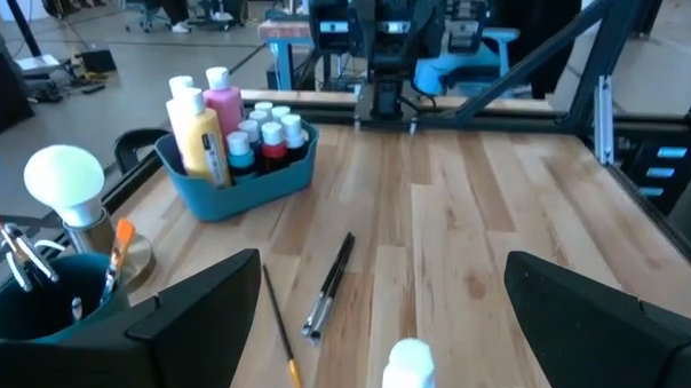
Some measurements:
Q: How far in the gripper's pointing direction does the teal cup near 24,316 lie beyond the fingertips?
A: About 0.125 m
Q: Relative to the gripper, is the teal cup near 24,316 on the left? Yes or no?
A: Yes
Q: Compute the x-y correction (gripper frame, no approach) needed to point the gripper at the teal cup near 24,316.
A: Left by 0.245 m / down by 0.108 m
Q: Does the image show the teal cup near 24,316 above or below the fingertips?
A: Below
